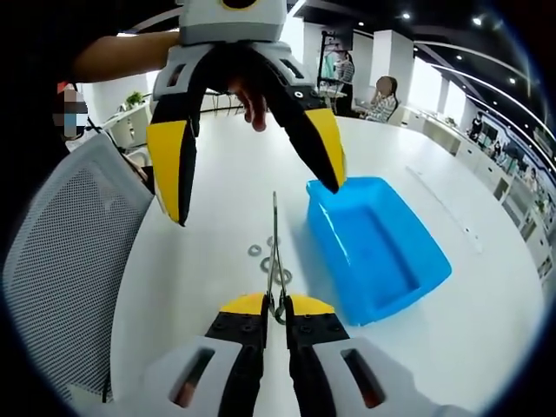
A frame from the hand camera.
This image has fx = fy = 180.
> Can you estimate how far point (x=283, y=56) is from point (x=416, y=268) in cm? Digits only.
25.4
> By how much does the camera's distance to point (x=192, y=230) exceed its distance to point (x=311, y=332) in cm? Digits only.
15.5
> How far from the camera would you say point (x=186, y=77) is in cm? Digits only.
7.5
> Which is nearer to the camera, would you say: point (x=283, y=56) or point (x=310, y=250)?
point (x=283, y=56)
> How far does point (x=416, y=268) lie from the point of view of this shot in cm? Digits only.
16.8
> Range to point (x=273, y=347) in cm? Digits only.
12.8
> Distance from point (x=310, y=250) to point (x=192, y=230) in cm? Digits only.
15.2
